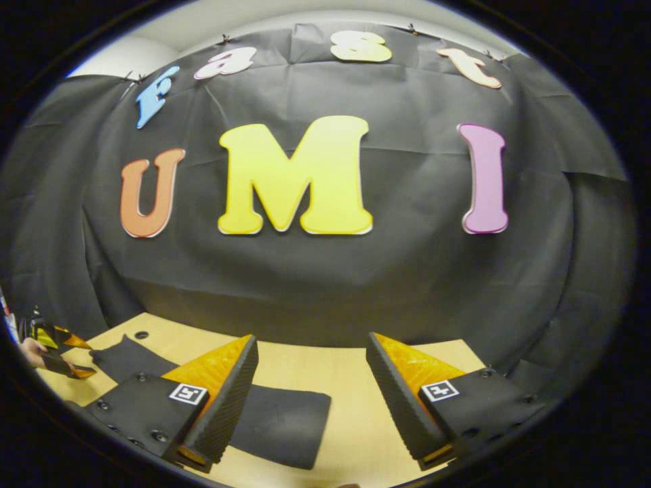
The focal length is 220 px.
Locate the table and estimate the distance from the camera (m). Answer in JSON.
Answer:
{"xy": [349, 369], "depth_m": 0.500}

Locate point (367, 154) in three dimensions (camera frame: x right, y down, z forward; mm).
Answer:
(103, -243, 484)

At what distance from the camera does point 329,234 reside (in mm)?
518

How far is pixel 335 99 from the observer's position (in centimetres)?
48.5

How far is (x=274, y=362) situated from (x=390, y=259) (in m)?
0.452

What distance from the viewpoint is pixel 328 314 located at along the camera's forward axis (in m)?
0.559

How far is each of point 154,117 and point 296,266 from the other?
893mm

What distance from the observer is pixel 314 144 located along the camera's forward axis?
494mm

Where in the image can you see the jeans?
[281, 423]

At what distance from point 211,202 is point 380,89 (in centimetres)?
61.9

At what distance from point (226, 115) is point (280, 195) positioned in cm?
37.3

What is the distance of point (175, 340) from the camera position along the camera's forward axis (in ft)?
1.791

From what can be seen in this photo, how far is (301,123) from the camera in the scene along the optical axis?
0.496 metres

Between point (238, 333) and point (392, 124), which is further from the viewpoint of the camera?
point (238, 333)

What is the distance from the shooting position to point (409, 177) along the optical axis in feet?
1.563

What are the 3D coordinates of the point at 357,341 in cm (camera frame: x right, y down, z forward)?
(9.6, 32.0, 57.9)

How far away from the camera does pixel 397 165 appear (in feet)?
1.570
